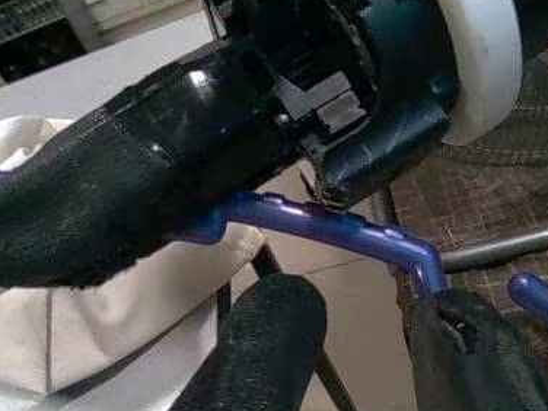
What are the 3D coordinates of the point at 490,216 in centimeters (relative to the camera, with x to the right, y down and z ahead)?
(25.0, 1.4, 66.3)

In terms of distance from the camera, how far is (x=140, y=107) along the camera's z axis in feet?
0.392

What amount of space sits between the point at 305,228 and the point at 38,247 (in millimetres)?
55

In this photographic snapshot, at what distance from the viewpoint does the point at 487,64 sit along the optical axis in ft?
0.367

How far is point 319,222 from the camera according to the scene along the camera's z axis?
0.129 m

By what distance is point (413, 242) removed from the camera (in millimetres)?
126

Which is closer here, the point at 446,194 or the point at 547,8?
the point at 547,8

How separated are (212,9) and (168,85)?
2.6cm

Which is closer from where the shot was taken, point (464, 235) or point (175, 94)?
point (175, 94)

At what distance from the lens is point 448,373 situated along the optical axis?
0.072 metres

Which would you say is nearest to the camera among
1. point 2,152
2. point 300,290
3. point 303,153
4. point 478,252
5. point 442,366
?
point 442,366

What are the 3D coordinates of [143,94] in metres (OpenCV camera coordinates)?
(-0.026, -0.022, 0.120)

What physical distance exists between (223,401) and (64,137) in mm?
75

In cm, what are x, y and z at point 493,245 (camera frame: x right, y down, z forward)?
(23.5, 4.5, 61.2)

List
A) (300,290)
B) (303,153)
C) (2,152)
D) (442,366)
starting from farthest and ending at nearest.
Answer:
(2,152), (303,153), (300,290), (442,366)

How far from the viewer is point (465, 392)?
67 mm

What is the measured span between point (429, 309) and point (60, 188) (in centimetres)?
7.5

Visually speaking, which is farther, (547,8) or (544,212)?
(544,212)

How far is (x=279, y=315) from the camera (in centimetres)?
9.2

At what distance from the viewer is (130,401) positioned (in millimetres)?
265

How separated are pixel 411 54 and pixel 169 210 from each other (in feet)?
0.185

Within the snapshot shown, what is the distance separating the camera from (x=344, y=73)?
4.74 inches

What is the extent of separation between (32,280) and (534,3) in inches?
4.59
